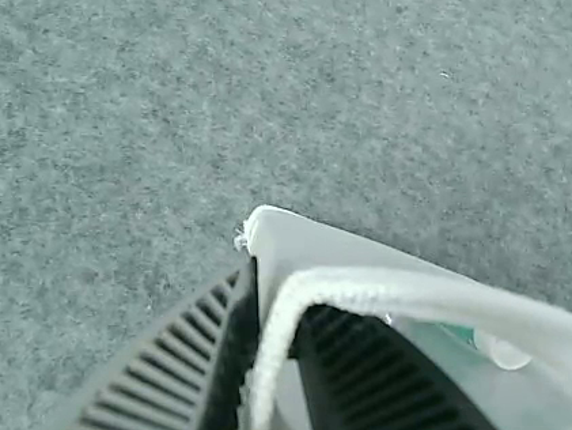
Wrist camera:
lens-to-surface at [368, 391] distance (metres)	0.09
the surface at [368, 391] / the surface at [299, 71] distance (metres)	0.25
distance camera to the surface at [299, 71] (metres)	0.33
